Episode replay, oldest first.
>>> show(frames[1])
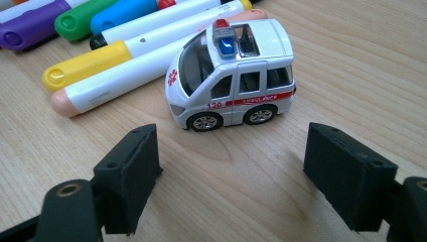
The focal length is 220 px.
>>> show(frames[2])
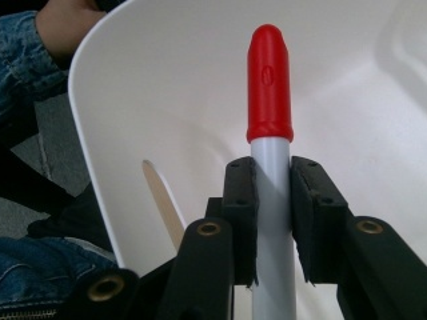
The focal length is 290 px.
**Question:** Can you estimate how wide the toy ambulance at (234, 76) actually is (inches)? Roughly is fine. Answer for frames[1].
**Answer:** About 2 in

